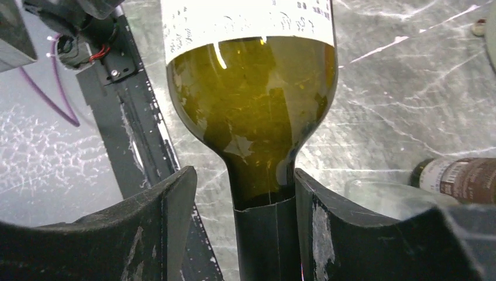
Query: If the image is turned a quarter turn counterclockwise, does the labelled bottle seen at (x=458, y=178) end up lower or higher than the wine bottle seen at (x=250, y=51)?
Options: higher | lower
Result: higher
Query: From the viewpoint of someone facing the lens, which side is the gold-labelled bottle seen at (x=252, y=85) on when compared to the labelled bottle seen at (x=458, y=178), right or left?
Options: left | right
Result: right
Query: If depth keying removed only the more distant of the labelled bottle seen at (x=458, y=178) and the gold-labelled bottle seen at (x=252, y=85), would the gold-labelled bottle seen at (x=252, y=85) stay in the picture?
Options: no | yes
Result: yes
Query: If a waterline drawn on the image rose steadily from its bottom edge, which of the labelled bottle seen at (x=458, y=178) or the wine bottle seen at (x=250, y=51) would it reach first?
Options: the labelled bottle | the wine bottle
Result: the labelled bottle
